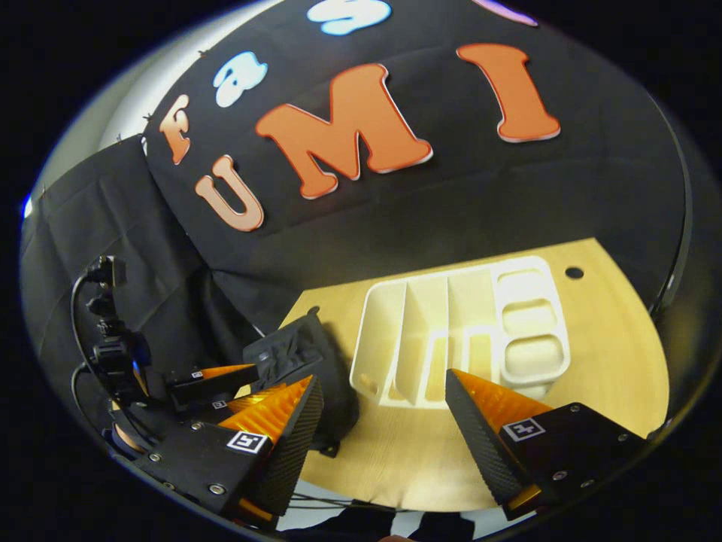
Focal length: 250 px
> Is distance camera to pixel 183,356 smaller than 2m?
yes
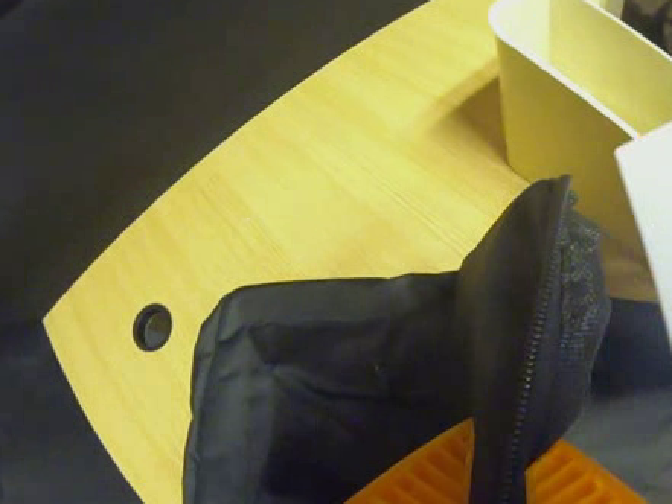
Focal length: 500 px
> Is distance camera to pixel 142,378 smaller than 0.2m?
no
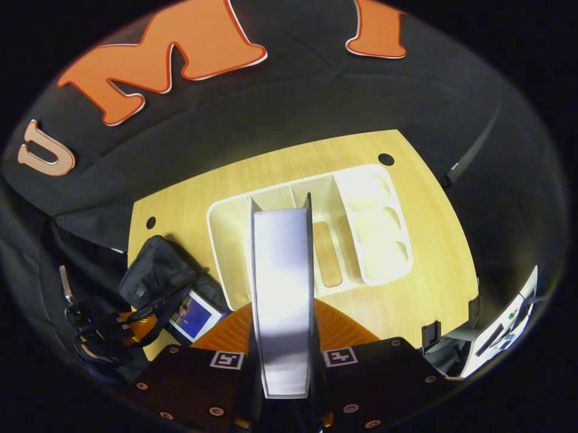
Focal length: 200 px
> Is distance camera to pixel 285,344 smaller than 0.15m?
yes
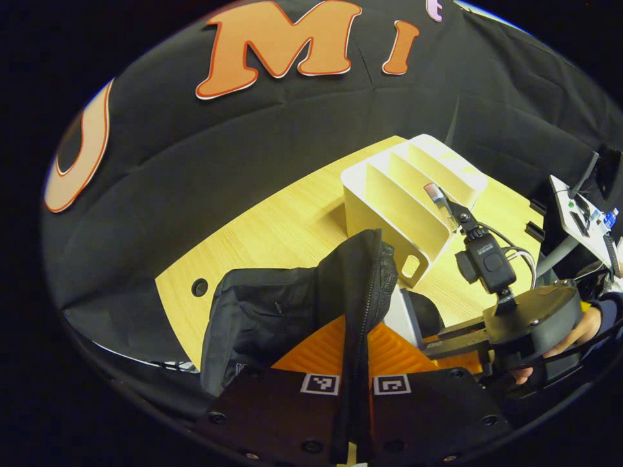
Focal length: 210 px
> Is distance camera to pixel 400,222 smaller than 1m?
yes
